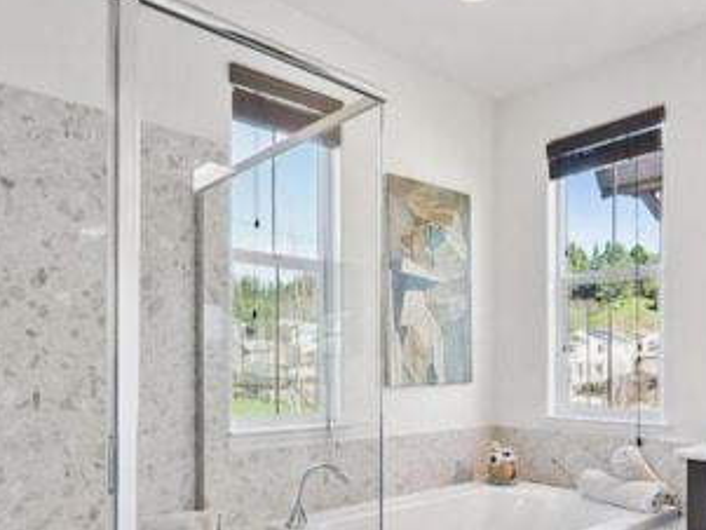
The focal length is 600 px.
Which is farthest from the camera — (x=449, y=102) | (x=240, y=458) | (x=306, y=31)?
(x=449, y=102)

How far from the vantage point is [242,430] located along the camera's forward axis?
1.69 meters

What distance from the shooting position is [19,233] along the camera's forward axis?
1.92 m

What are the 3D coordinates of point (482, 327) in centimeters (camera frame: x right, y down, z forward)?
(71, 37, 337)

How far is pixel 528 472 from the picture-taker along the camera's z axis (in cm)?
314

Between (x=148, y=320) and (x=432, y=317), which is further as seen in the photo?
(x=432, y=317)

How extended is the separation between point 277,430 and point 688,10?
2.51 m

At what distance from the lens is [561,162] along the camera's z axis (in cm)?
329

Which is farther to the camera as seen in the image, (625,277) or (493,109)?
(493,109)

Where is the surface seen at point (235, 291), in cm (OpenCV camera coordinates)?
(-34, 9, 171)

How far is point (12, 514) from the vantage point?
69.8 inches

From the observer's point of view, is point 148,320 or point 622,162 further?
point 622,162

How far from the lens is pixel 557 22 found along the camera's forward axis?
2.88 meters

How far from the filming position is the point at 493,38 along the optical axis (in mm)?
3004

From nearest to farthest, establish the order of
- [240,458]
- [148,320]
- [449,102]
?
[148,320] < [240,458] < [449,102]

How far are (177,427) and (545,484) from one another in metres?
2.32

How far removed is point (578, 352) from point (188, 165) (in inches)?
91.9

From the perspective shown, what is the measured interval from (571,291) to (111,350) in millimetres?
2586

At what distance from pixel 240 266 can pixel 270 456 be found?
59 centimetres

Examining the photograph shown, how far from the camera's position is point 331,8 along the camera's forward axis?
2757 mm

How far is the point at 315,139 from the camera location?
82.1 inches

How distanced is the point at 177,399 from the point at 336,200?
3.06 feet

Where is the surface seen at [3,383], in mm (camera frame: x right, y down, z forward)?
(-1123, 385, 1825)
